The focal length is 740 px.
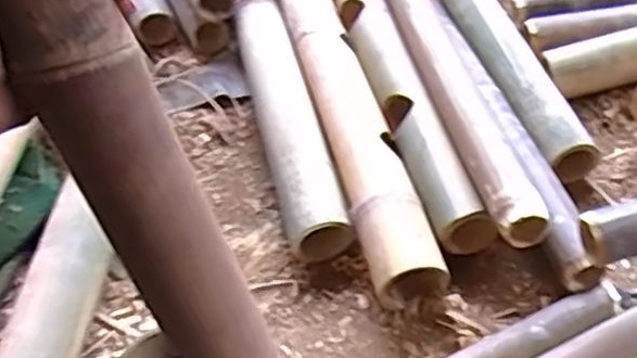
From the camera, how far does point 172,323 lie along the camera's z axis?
465mm

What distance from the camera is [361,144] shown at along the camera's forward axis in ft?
3.10

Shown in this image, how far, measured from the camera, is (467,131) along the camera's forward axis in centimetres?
87.5

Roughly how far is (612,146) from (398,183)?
1.006 ft

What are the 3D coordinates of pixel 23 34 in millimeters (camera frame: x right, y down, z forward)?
(-129, -65, 385)

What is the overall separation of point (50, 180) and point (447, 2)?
604 mm

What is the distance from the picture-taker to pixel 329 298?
34.68 inches

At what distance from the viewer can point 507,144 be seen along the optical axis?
0.85 metres

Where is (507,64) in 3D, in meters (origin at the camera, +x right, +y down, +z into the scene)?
(0.262, -0.160, 1.002)

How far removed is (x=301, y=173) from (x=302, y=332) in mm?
195

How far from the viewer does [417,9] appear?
3.361 feet

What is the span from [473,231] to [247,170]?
0.35 m

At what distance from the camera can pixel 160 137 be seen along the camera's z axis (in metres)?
0.42

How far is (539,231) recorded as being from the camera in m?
0.76

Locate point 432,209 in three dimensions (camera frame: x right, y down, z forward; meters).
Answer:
(0.133, 0.036, 0.847)

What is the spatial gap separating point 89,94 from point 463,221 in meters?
0.51

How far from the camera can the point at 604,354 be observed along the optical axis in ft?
2.29
